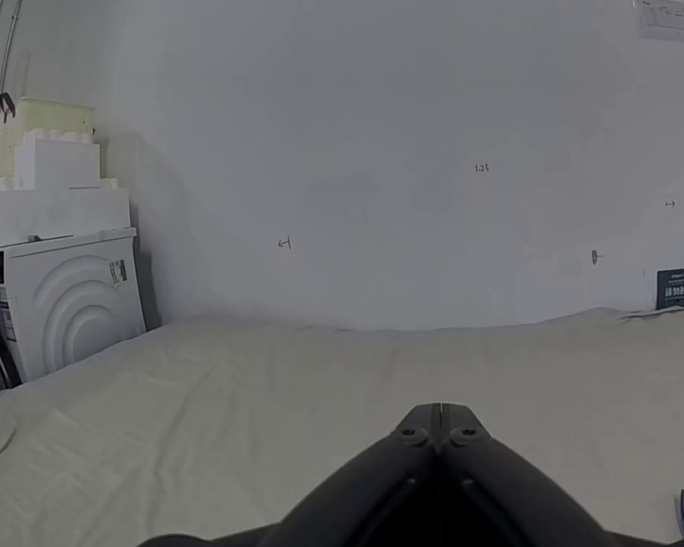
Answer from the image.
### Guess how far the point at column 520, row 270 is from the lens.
1.060 m

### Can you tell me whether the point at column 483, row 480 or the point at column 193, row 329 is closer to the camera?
the point at column 483, row 480

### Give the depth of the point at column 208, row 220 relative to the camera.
1.363 m

